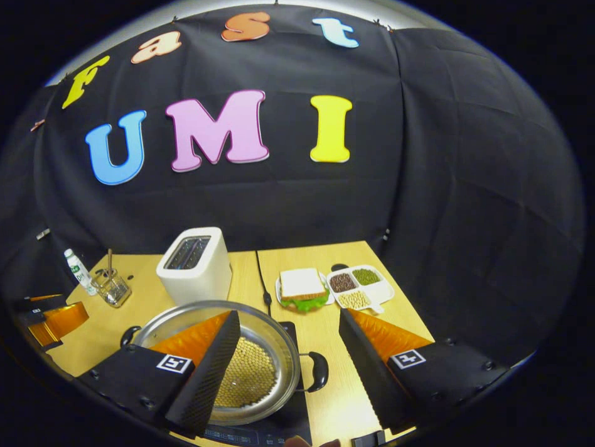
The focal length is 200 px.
Question: Sorting the sandwich and the white toaster by pixel x in ascending order, which comes first, the sandwich or the white toaster?
Answer: the white toaster

Question: Is it accurate to tell a viewer of this photo that the sandwich sits on the right side of the white toaster?
Answer: yes

